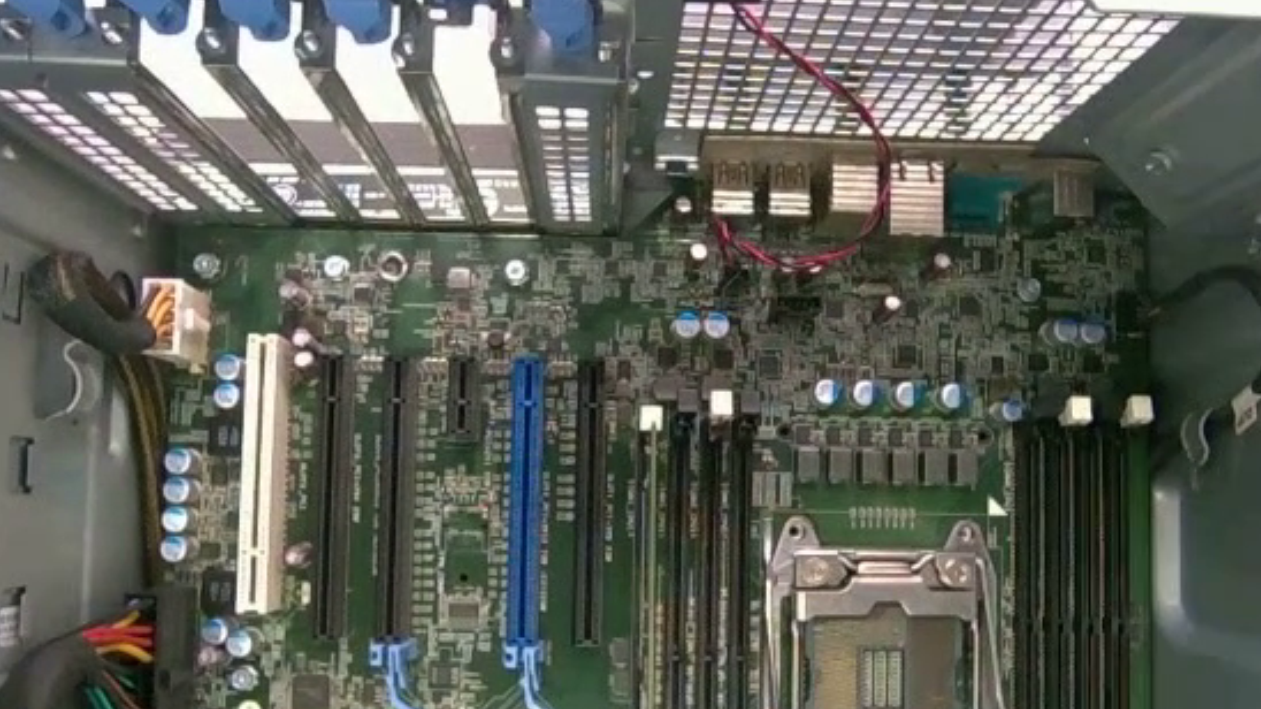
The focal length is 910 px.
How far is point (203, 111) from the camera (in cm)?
21.4
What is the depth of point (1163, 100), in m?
0.225
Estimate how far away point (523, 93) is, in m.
0.199
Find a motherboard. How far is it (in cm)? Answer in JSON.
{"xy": [551, 516], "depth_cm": 29.6}
